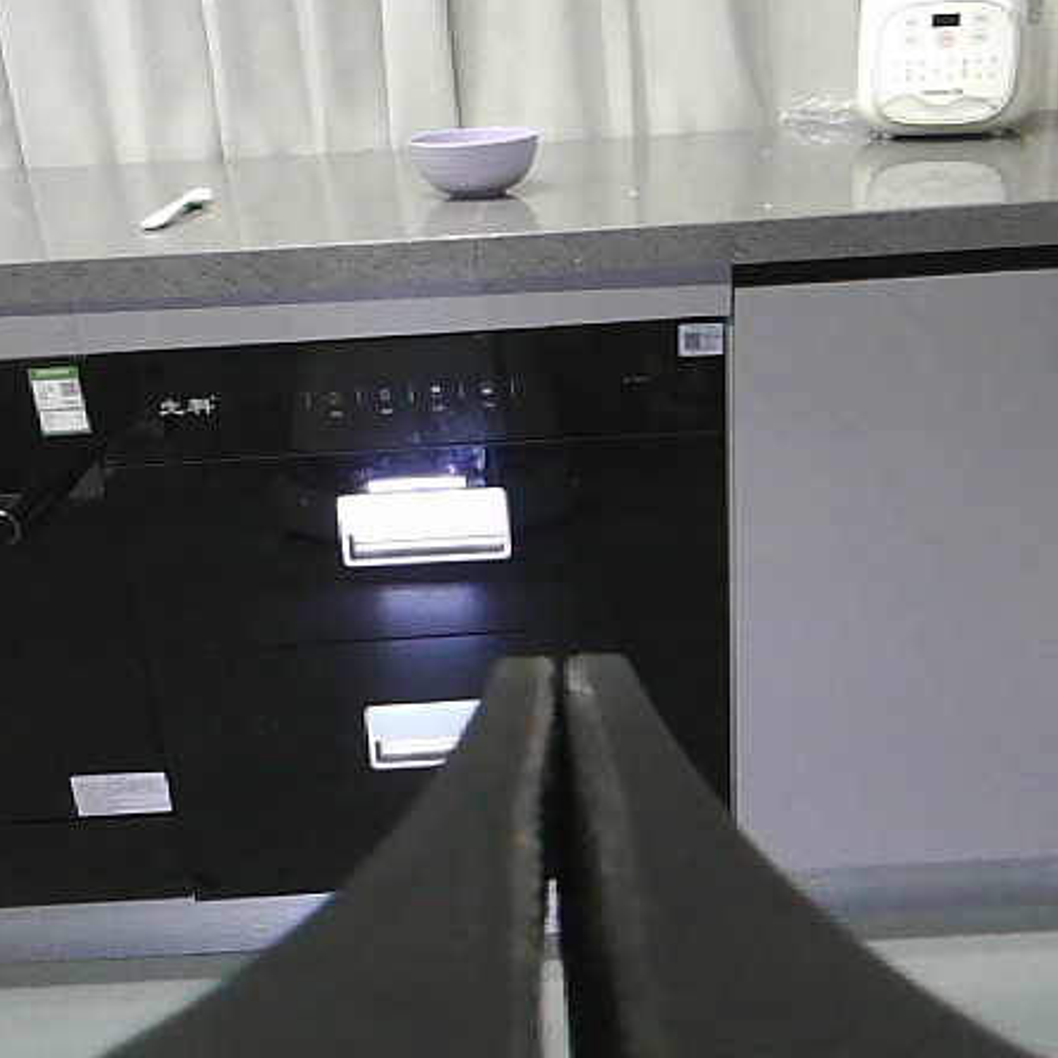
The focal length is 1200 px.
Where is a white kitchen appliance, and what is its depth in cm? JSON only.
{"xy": [952, 1], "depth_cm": 131.2}
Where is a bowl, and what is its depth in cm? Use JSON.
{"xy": [471, 160], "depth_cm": 115.7}
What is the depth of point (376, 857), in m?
0.081
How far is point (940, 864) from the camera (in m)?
1.317
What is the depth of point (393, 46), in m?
1.574
